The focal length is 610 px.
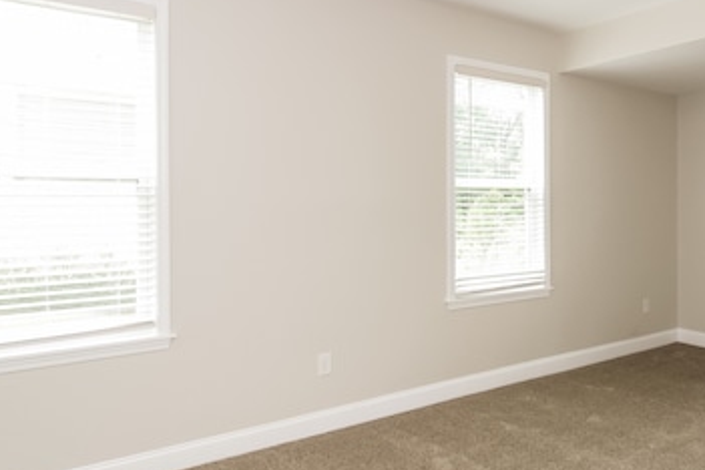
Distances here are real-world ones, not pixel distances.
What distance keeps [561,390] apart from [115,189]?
300cm

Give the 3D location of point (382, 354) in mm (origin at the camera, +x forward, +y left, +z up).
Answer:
(3769, -205, -724)

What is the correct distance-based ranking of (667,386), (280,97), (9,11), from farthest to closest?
(667,386), (280,97), (9,11)

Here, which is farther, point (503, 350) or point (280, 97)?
point (503, 350)

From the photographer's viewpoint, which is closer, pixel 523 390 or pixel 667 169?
pixel 523 390

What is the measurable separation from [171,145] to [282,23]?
90cm

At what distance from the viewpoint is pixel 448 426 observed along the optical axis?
3.51 m

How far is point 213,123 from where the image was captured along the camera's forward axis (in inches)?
126

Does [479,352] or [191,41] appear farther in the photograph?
[479,352]

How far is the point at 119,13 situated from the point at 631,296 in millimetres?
4264

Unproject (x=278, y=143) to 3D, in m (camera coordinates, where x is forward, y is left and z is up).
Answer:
(3.38, 0.38, 0.50)

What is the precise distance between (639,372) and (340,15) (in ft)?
10.9

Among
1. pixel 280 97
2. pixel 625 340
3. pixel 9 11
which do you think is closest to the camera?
pixel 9 11

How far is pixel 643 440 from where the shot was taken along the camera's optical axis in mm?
3112

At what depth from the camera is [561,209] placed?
448 centimetres

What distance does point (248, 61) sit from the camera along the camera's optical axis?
3279mm

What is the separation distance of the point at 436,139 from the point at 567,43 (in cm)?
146

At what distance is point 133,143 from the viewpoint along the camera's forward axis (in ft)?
10.1

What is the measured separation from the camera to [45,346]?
2937 millimetres

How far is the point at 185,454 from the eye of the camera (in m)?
3.21

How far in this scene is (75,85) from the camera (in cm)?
295

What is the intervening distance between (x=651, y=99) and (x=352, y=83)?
3007 mm

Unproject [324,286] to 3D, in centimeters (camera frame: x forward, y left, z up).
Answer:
(356, 14, -29)
